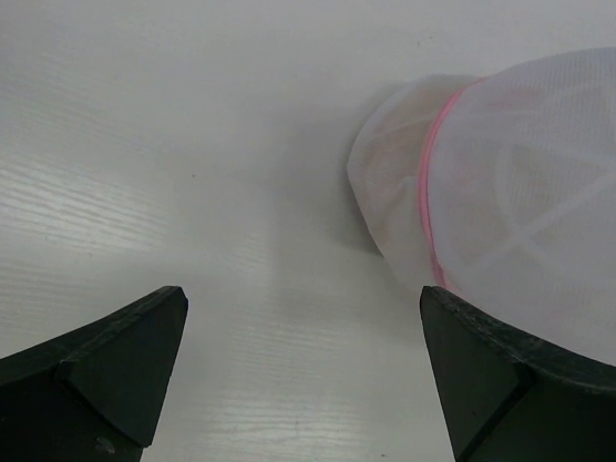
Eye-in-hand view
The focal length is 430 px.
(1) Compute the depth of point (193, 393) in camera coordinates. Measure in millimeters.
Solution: 263
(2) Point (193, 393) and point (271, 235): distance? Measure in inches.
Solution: 4.4
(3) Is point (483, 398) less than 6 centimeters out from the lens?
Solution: no
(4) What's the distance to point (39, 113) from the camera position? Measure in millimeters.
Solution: 243
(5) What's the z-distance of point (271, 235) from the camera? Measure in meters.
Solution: 0.288
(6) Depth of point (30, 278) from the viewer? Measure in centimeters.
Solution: 23.7
